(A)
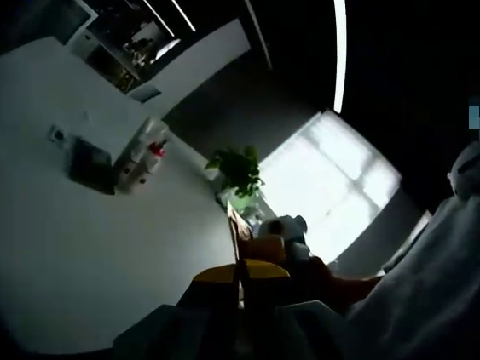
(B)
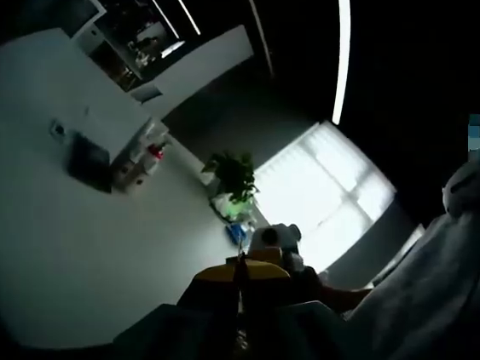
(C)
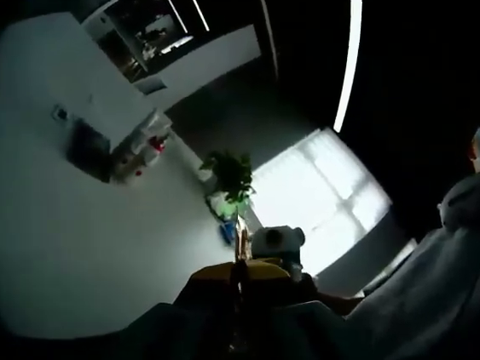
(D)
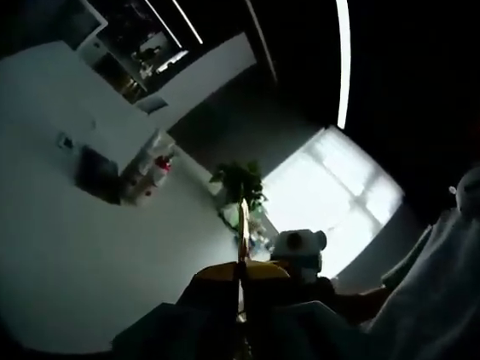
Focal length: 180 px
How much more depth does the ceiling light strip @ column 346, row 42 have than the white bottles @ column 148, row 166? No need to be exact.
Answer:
Close to 0.7 m.
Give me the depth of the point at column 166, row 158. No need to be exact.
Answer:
Close to 0.4 m.
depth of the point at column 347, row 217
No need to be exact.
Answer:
Somewhere near 2.1 m.
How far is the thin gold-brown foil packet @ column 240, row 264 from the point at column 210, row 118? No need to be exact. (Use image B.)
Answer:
It comes to 3.4 m.
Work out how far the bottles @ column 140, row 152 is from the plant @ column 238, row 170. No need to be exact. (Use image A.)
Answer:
Close to 0.8 m.
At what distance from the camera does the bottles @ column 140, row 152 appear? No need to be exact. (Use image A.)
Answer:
0.4 m from the camera.
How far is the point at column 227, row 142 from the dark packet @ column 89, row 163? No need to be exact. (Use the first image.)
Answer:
About 2.8 m, straight-line.
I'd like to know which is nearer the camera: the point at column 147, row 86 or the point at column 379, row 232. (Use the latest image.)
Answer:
The point at column 379, row 232 is closest.
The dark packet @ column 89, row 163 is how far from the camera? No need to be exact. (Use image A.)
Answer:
It's about 0.3 m away.
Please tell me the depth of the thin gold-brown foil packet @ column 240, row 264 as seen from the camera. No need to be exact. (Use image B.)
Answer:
0.1 m or so.
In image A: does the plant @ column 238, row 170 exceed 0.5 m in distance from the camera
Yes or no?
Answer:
Yes.
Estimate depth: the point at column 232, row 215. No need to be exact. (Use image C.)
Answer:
Looks like 1.3 m.
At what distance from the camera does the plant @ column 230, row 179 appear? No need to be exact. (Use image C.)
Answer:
About 1.2 m.
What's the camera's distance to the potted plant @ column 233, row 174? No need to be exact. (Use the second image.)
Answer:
1.2 m, roughly.
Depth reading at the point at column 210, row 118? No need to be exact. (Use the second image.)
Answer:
Looks like 3.3 m.
